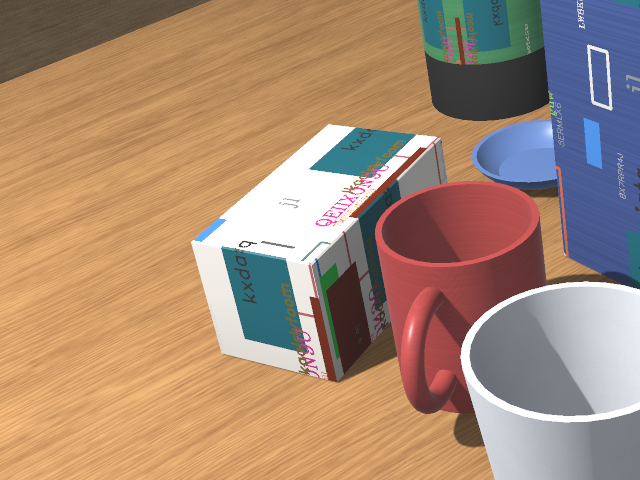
dist point (487, 4) to the mug @ (453, 287)	294 mm
true distance point (264, 239) to the bowl @ (519, 155)	224 mm
deeper of the mug @ (453, 287) and point (487, 4)	point (487, 4)
spatial distance point (503, 208) to the box @ (312, 250)	90 mm
the bowl @ (519, 155) distance from lens	743 mm
the box @ (312, 250) range from camera	566 mm
